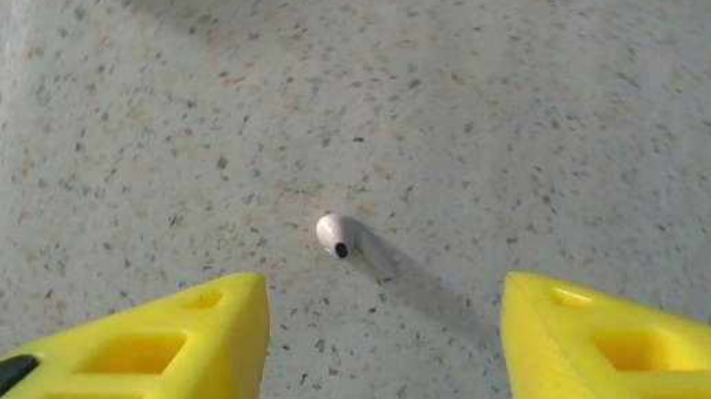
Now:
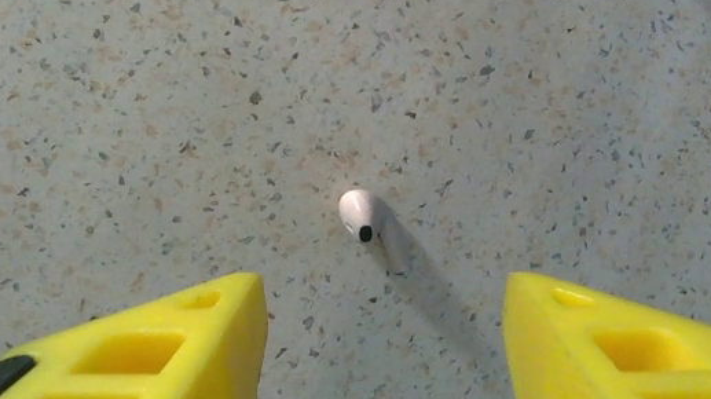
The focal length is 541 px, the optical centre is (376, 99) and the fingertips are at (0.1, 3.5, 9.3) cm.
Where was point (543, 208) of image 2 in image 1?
[503, 188]
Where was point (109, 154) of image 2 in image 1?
[112, 244]
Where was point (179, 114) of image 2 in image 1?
[162, 194]
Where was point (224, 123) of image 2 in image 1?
[201, 191]
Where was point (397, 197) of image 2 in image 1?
[368, 213]
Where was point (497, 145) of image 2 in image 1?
[443, 144]
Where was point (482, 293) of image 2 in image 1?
[470, 279]
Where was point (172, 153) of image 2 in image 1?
[164, 228]
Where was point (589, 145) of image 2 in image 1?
[527, 121]
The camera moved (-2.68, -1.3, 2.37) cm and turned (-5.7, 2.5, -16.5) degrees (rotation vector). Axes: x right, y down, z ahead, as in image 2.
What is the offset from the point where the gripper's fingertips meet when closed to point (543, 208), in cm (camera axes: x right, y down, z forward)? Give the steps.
Same point in image 1: (503, 188)
Lens distortion: small
Corrected for the turn = (503, 188) rotated by (5.7, -2.5, 16.5) degrees = (455, 162)
Shift in x = 455 − 543 = -88 px
Pixels from centre = 455 − 376 = 79 px
Depth = (focal length × move right − pixels from centre × move ahead) / shift = (541 × (-2.68) − 79 × 2.37) / (-88) = (-1449.88 − 187.23) / (-88) = -1637.11 / (-88) = 18.6 cm
Right of the camera = (x − centre x) × depth / focal length = (543 − 376) × 18.6 / 541 = 5.7 cm
Down from the camera = (y − centre y) × depth / focal length = (208 − 99) × 18.6 / 541 = 3.7 cm
From the fingertips = (right, down, depth) − fingertips = (5.7, 3.7, 18.6) − (0.1, 3.5, 9.3) = (5.6, 0.2, 9.3) cm
If I closed now, would that point be between the fingertips? no
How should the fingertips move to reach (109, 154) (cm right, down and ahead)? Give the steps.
Same point in image 1: (112, 244)
Lens distortion: small
Corrected for the turn = (112, 244) rotated by (5.7, -2.5, 16.5) degrees = (63, 107)
Shift in y = 107 − 154 = -47 px
Pixels from centre = 107 − 99 = 8 px
Depth = (focal length × move down − pixels from centre × move ahead) / shift = (541 × (-1.3) − 8 × 2.37) / (-47) = (-703.3 − 18.96) / (-47) = -722.26 / (-47) = 15.4 cm
Right of the camera = (x − centre x) × depth / focal length = (109 − 376) × 15.4 / 541 = -7.6 cm
Down from the camera = (y − centre y) × depth / focal length = (154 − 99) × 15.4 / 541 = 1.6 cm
From the fingertips = (right, down, depth) − fingertips = (-7.6, 1.6, 15.4) − (0.1, 3.5, 9.3) = (-7.7, -1.9, 6.1) cm
If I closed now, would that point be between the fingertips? no
